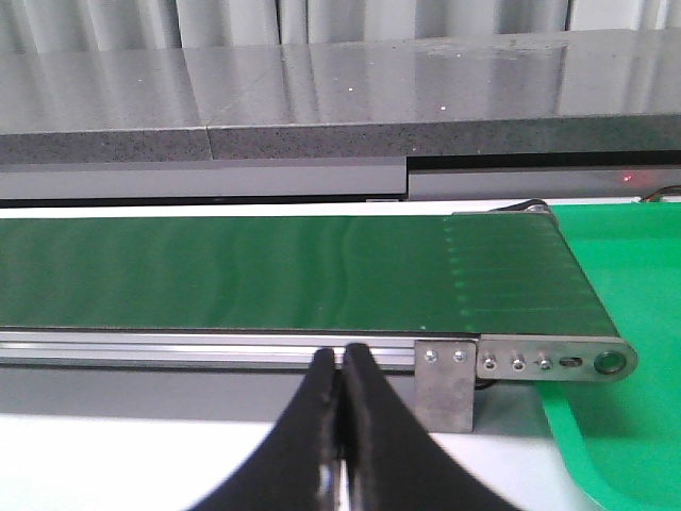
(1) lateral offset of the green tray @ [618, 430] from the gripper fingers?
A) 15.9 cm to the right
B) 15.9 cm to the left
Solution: A) 15.9 cm to the right
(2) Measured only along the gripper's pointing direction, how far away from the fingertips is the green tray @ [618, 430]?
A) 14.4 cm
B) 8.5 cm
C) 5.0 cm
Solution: A) 14.4 cm
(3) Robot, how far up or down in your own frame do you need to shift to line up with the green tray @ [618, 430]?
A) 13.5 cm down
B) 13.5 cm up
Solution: A) 13.5 cm down
